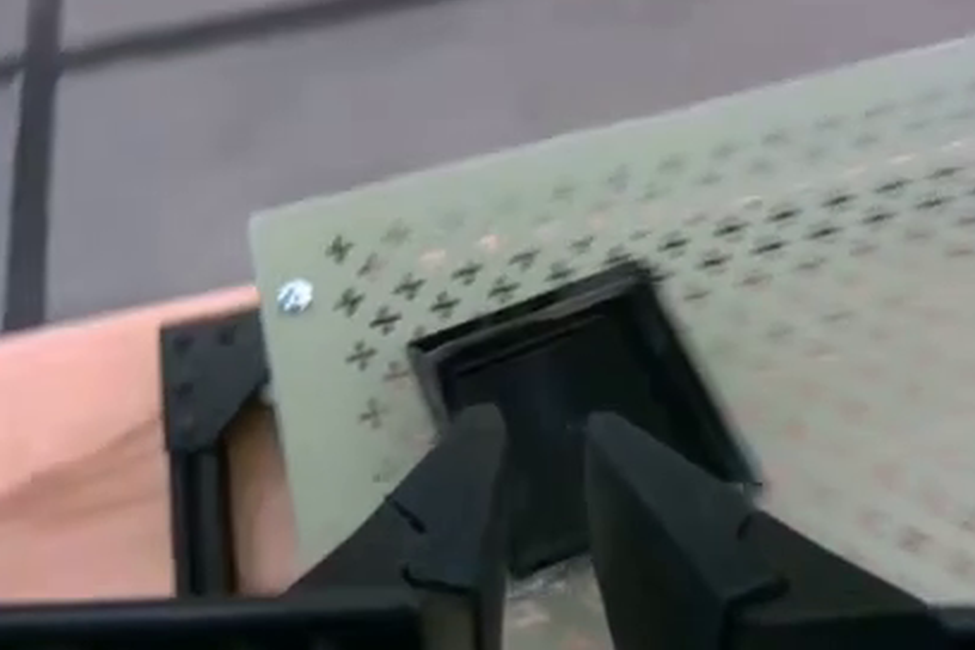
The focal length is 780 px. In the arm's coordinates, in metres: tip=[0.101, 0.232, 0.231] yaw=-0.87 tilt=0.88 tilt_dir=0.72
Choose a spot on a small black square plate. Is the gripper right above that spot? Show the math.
Small black square plate: at (574, 352)
Spot straight below the gripper: (538, 556)
Error right in the image ≈ 0.011 m
Error up in the image ≈ 0.047 m
Image right, in the arm's axes = (cos(yaw), sin(yaw)) = (cos(-0.87), sin(-0.87)) = (0.645, -0.764)
Image up, in the arm's axes = (-sin(yaw), cos(yaw)) = (0.764, 0.645)
Move = error right × image right + error up × image up = 0.011 × (0.645, -0.764) + 0.047 × (0.764, 0.645) = (0.043, 0.022) m
Goal = tip + move = (0.101, 0.232) + (0.043, 0.022) = (0.144, 0.254) m
Distance to move = √(0.043² + 0.022²) = 0.048 m
Lined up (within 0.02 m)? 0.048 ≥ 0.02, so no
